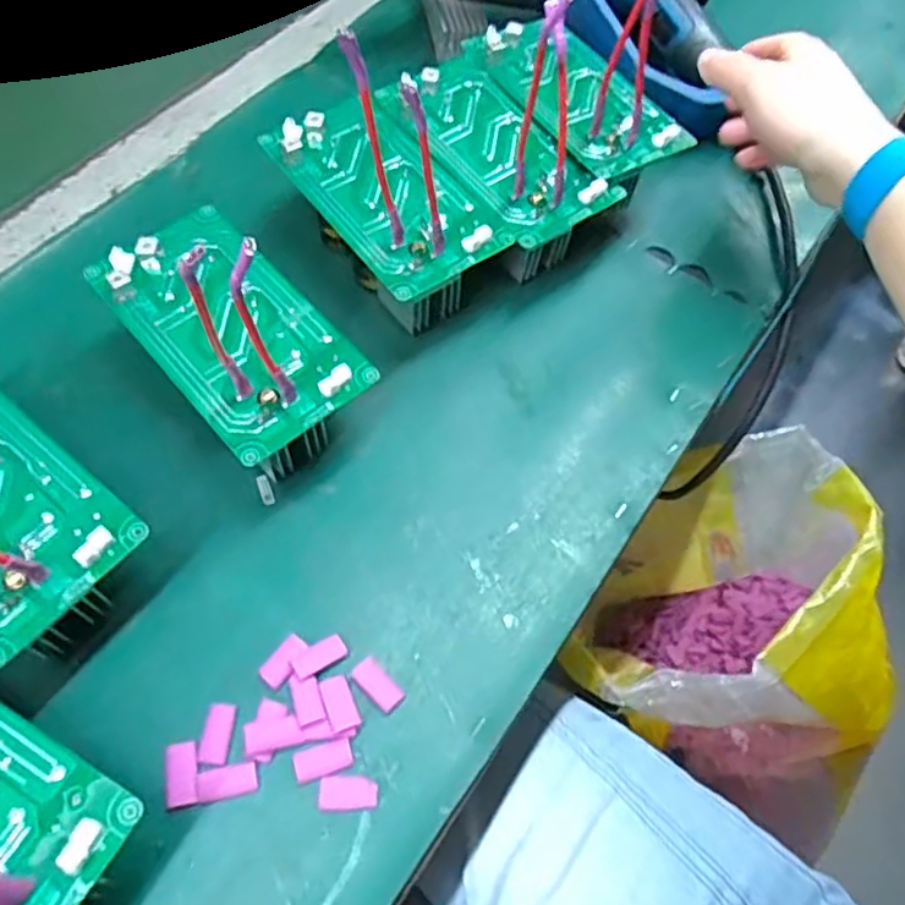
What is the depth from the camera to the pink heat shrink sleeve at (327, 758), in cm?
32.2
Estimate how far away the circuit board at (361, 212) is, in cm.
41.3
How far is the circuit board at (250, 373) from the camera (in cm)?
39.4
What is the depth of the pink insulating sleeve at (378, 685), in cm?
33.9
